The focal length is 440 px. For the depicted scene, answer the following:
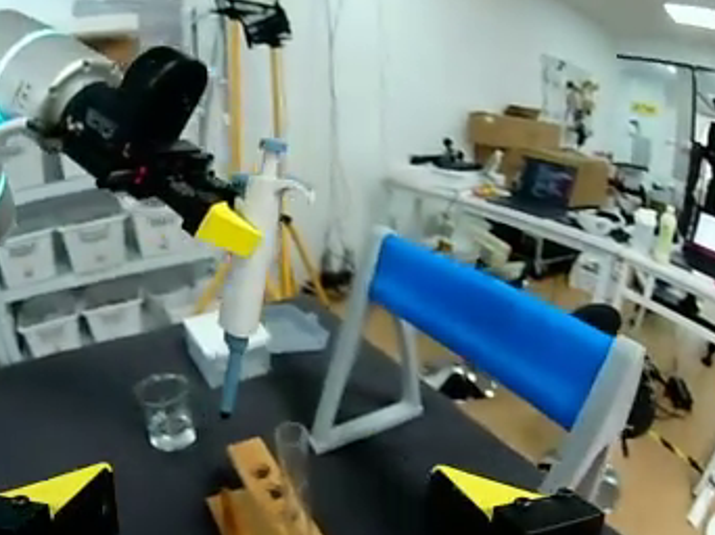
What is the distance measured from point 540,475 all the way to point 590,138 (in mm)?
5102

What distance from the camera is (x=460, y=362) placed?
78.40 inches

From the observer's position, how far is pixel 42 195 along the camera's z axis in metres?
1.461

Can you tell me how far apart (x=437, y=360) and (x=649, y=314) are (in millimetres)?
1943

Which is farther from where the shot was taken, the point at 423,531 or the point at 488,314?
the point at 423,531

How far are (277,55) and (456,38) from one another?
180.6cm

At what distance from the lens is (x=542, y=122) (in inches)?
134.52

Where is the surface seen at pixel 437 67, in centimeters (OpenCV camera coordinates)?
(65.2, -149.8, 306.0)

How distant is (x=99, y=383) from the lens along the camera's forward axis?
60.0 cm

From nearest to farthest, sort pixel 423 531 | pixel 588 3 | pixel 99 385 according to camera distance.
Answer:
pixel 423 531 < pixel 99 385 < pixel 588 3

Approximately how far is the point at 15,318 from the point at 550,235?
247.4cm

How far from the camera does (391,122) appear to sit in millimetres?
2957

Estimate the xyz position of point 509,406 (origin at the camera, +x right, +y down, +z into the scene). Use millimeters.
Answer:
(696, 591, 1822)

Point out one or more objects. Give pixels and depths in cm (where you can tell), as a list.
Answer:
- beaker [162,408]
- tube [283,458]: 25.5 cm

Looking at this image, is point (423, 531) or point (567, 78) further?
point (567, 78)

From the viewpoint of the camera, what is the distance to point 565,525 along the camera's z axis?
0.066m

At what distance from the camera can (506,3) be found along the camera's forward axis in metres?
3.300

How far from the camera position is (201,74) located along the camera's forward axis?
11.48 inches
